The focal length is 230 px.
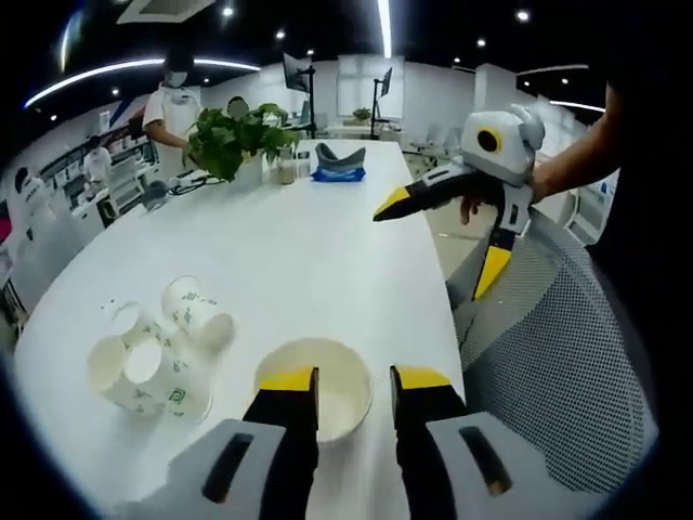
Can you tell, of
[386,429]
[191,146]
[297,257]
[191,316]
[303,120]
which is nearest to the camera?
[386,429]

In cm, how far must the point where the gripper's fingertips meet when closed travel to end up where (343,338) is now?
14.3

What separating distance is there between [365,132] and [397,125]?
52.9 centimetres

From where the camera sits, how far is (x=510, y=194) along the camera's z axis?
181 millimetres

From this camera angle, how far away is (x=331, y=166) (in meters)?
0.702

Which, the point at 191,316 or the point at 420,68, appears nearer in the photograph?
the point at 191,316

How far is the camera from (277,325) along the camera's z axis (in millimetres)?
271

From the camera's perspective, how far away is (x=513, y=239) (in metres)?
0.160

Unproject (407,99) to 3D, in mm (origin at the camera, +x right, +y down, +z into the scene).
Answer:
(1352, -3866, 4431)

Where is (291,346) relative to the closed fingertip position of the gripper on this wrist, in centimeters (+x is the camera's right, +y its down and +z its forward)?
(-3.7, 0.7, 1.7)

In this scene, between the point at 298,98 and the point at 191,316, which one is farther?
the point at 298,98

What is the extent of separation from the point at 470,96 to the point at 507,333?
6110 millimetres

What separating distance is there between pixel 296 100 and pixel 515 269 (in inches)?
232.31

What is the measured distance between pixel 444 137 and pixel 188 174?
201.06 inches

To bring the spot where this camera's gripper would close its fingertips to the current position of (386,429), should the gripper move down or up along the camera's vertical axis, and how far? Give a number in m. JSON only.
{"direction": "down", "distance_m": 0.110}

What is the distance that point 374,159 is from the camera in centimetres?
104.8

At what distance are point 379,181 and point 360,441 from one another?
732 mm

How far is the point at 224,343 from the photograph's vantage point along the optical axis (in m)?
0.239

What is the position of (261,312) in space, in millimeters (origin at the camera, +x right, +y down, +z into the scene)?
(-122, 72, 287)

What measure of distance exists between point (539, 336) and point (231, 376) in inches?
14.62

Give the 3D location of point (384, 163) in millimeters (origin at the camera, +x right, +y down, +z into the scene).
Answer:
(154, -446, 990)

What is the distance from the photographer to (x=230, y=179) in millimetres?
638

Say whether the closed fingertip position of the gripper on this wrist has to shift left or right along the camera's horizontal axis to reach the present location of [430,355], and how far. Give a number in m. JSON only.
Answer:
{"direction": "right", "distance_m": 0.094}

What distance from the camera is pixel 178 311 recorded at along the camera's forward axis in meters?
0.205

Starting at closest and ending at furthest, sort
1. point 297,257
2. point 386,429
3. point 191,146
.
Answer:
point 386,429 → point 297,257 → point 191,146

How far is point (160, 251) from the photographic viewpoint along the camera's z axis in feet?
1.304

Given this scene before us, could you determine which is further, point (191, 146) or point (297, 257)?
point (191, 146)
